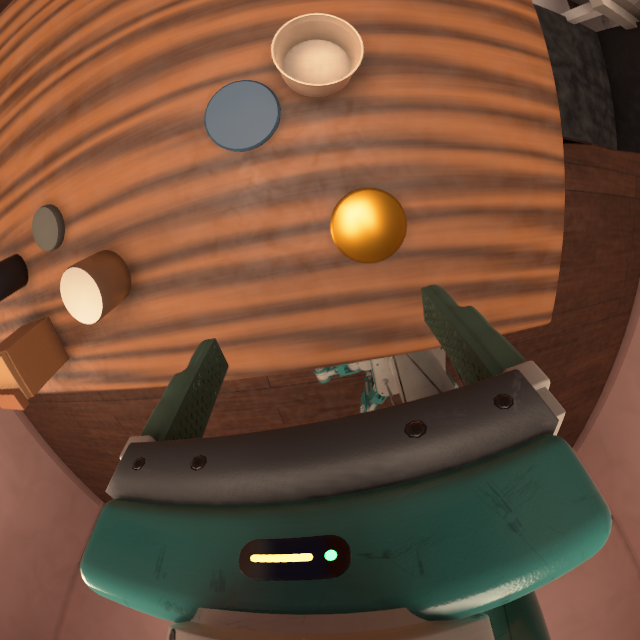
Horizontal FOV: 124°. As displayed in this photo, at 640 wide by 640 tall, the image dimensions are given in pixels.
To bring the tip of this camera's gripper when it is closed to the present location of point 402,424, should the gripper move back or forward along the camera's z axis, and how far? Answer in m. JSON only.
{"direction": "back", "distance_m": 0.095}

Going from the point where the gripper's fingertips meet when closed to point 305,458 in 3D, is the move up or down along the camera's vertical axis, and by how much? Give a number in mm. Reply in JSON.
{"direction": "down", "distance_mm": 24}

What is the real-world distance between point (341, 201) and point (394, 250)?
94 mm

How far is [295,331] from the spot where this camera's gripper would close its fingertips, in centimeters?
28.1

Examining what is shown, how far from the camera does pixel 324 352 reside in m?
0.450

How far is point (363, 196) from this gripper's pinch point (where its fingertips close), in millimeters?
248

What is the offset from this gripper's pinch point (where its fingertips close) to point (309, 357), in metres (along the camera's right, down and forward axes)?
(-0.016, 0.053, 0.301)

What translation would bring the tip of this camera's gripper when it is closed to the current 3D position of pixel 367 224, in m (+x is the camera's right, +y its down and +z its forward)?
(0.060, -0.125, 0.201)

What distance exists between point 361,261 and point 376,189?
9.6cm

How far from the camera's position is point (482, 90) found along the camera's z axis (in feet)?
0.881

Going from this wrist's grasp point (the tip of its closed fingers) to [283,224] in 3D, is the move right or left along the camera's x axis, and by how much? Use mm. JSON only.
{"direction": "left", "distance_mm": 46}

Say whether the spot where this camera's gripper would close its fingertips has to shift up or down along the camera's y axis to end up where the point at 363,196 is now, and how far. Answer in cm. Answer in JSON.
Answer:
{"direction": "up", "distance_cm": 15.6}

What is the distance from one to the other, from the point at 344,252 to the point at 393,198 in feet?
0.309

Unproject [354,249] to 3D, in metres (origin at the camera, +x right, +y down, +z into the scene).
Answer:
(0.044, -0.090, 0.369)

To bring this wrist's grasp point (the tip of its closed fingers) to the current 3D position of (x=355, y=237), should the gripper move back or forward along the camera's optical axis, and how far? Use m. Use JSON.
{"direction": "forward", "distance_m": 0.209}

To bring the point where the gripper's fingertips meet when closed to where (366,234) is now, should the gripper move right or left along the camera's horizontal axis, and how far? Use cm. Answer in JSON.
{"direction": "right", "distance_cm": 5.9}

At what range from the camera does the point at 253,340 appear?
1.435 ft

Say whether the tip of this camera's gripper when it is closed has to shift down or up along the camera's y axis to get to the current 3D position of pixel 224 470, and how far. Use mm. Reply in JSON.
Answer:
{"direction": "down", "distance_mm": 29}

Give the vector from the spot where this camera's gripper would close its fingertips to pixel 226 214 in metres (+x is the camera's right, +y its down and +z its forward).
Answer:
(-0.120, -0.141, 0.197)

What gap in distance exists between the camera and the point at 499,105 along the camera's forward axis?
276 millimetres
